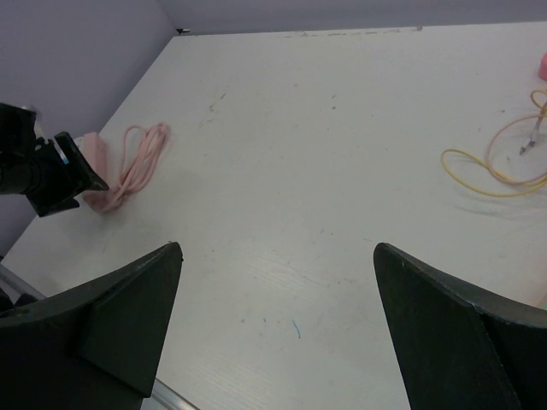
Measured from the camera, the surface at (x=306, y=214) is 48.9cm away.
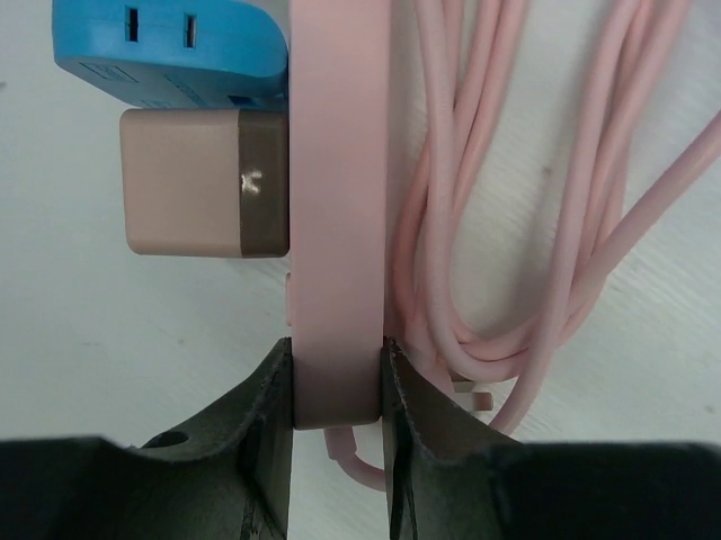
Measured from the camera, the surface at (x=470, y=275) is 15.9cm away.
